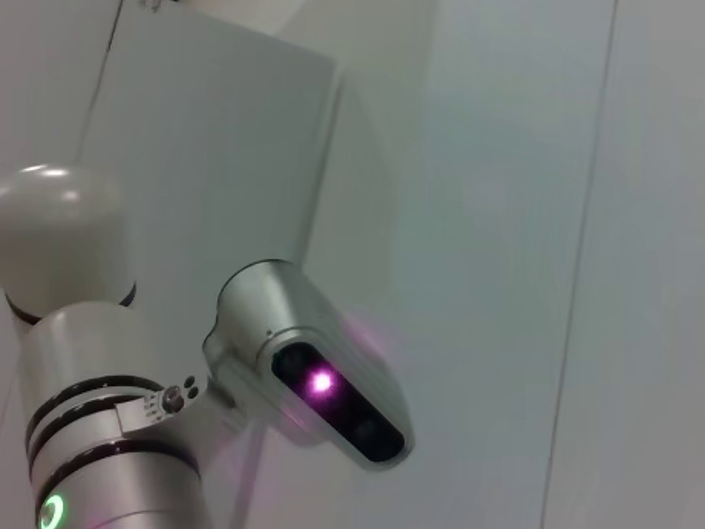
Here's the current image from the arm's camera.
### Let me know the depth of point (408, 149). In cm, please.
106.6 centimeters

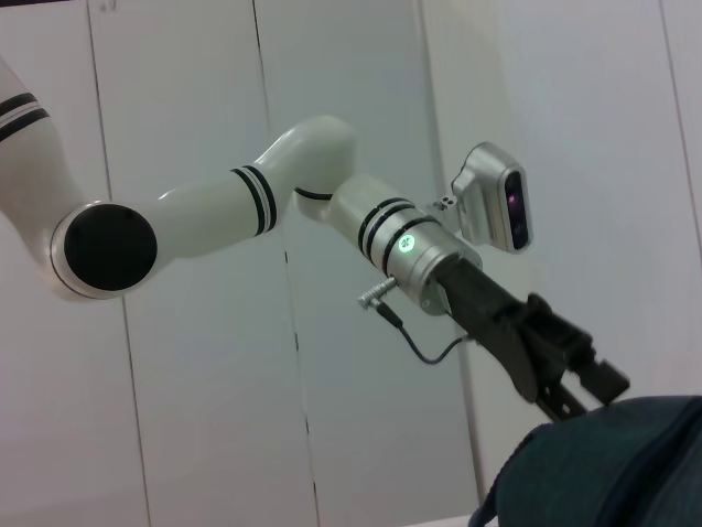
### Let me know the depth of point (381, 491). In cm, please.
146.3 centimeters

